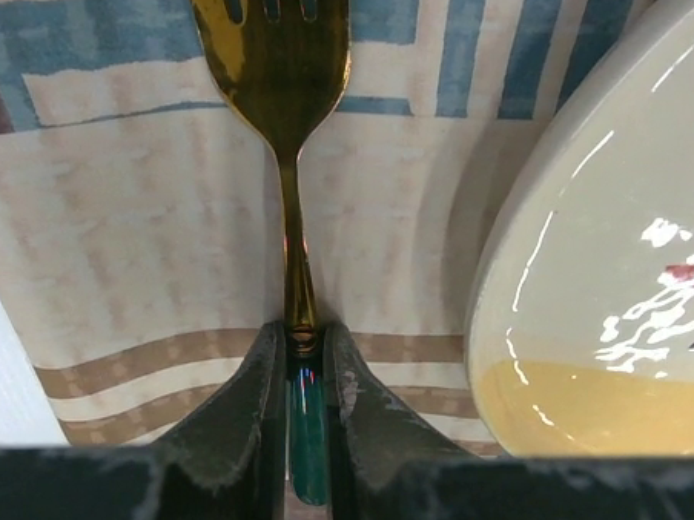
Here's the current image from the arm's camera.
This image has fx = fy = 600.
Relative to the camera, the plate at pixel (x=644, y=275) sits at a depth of one hundred twenty-five millimetres.
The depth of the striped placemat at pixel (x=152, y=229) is one hundred twenty millimetres.
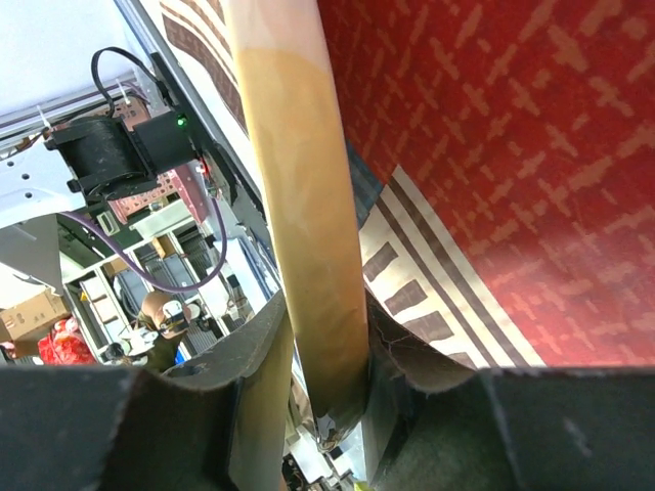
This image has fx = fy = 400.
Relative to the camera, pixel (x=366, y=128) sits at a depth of one hundred sixty-seven millimetres.
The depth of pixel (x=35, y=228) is eight hundred sixty-nine millimetres.
